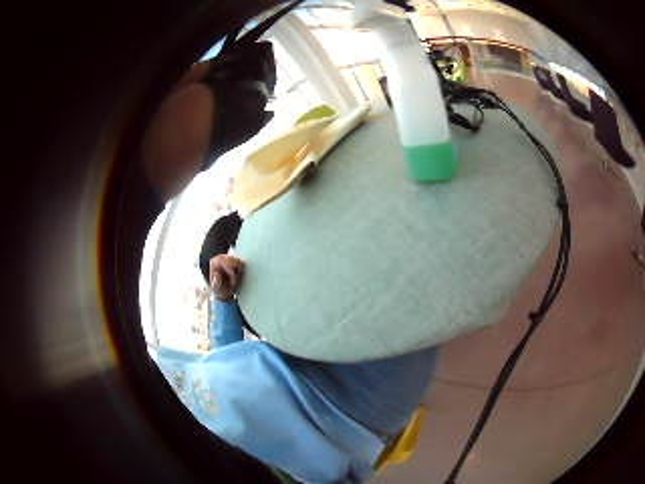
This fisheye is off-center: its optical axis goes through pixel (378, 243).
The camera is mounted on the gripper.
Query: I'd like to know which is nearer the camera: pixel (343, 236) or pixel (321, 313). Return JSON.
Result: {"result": "pixel (321, 313)"}
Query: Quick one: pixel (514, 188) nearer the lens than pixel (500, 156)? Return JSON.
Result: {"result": true}
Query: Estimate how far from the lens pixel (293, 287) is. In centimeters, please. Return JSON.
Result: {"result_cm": 18.0}
